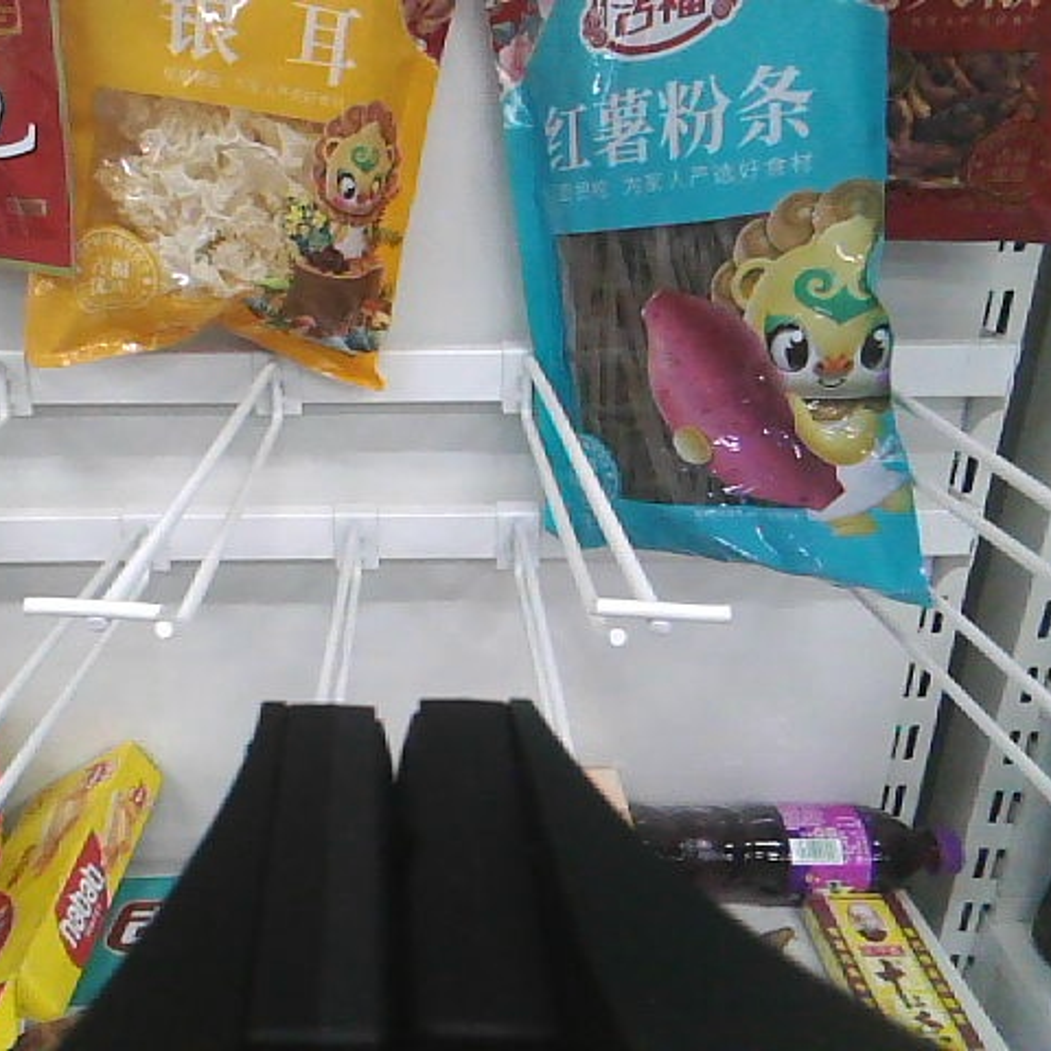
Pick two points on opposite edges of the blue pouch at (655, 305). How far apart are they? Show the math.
True size ≈ 16.9 cm
Endpoints: (532, 315), (874, 290)
Size in the image = √((874 − 532)² + (315 − 290)²) = 343 px
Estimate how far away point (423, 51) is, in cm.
52.2
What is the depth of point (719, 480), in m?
0.512
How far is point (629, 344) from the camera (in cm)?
51.7
